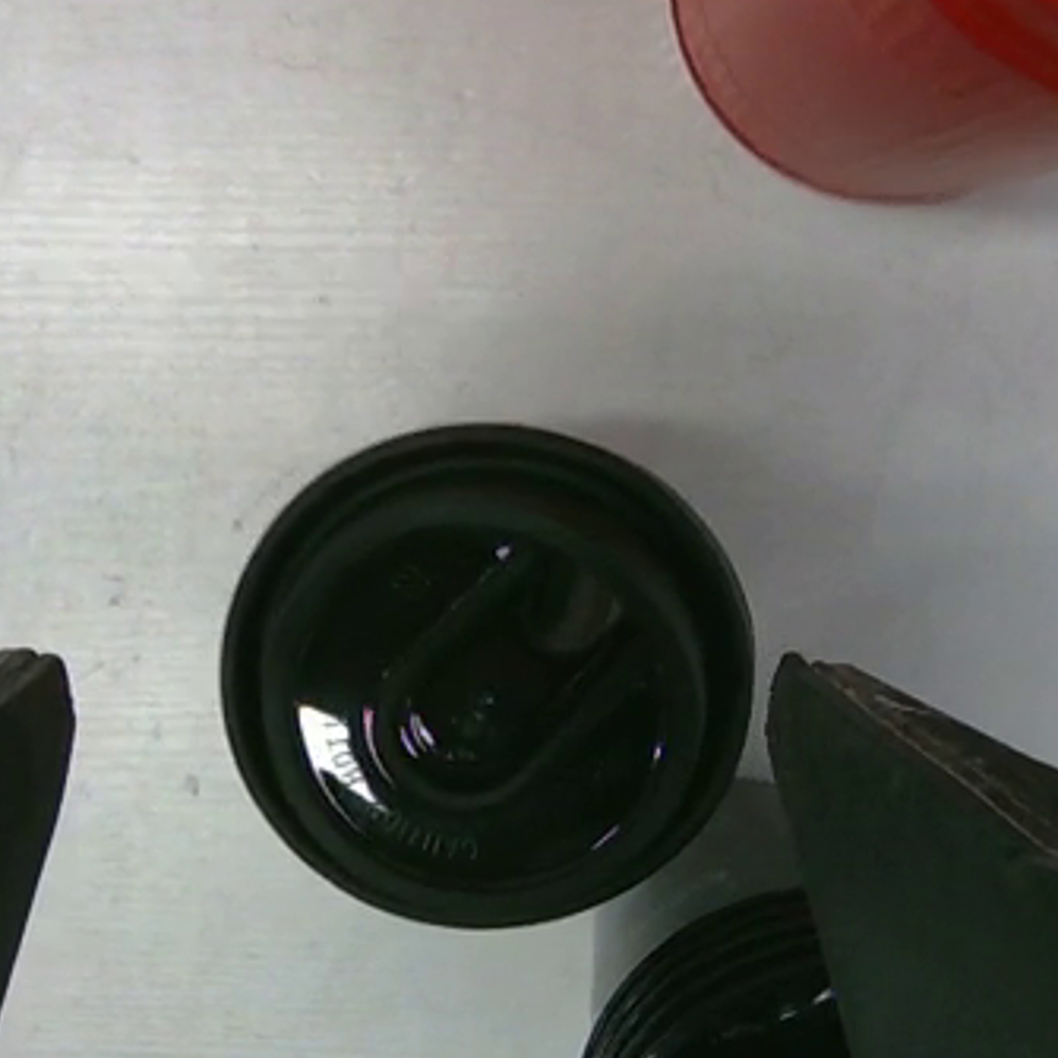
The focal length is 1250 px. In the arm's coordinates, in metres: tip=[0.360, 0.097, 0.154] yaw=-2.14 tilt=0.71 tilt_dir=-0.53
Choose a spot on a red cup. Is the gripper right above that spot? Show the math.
Red cup: pixel (885, 48)
Spot straight below the gripper: (407, 527)
Offset right in the image ≈ 0.070 m
Offset up in the image ≈ 0.073 m
Image right, in the arm's axes = (cos(yaw), sin(yaw)) = (cos(-2.14), sin(-2.14)) = (-0.539, -0.842)
Image up, in the arm's axes = (-sin(yaw), cos(yaw)) = (0.842, -0.539)
Move = offset right · image right + offset up · image up = 0.070 · (-0.539, -0.842) + 0.073 · (0.842, -0.539) = (0.024, -0.098) m
New position = tip + move = (0.360, 0.097) + (0.024, -0.098) = (0.384, -0.001) m
Length of the move = √(0.024² + (-0.098)²) = 0.101 m
Lined up (within 0.02 m)? 0.101 ≥ 0.02, so no
